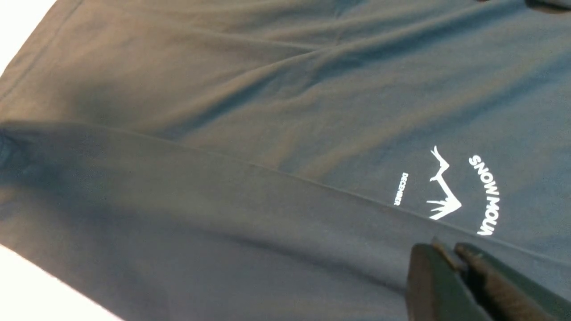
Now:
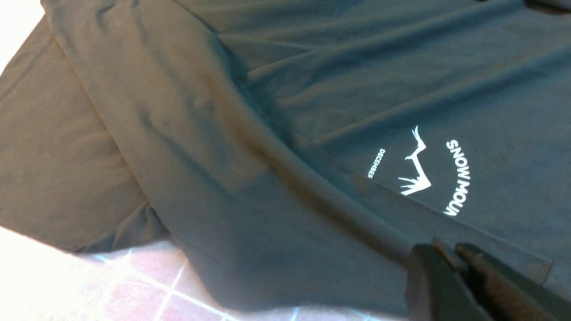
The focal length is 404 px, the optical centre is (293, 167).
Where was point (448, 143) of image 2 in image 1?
[470, 160]
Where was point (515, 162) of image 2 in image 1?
[542, 173]
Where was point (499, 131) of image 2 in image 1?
[521, 143]
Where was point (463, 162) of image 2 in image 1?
[488, 178]
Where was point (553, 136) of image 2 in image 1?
out of view
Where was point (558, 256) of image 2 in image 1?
out of view
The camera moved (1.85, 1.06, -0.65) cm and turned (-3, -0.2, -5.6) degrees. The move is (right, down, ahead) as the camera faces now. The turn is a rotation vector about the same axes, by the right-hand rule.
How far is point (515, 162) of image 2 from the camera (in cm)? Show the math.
Same point in image 1: (542, 173)
Lens distortion: small
Corrected for the turn = (542, 173) rotated by (3, 0.2, 5.6) degrees = (543, 176)
Shift in x = 543 − 515 = 28 px
Pixels from centre = 543 − 293 = 250 px
Depth = (focal length × move right − pixels from centre × move ahead) / shift = (404 × 1.85 − 250 × (-0.65)) / 28 = (747.4 − (-162.5)) / 28 = 909.9 / 28 = 32.5 cm
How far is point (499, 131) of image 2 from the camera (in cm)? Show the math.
Same point in image 1: (521, 143)
Lens distortion: small
Corrected for the turn = (521, 143) rotated by (3, 0.2, 5.6) degrees = (526, 144)
Shift in x = 526 − 499 = 27 px
Pixels from centre = 526 − 293 = 233 px
Depth = (focal length × move right − pixels from centre × move ahead) / shift = (404 × 1.85 − 233 × (-0.65)) / 27 = (747.4 − (-151.45)) / 27 = 898.85 / 27 = 33.3 cm
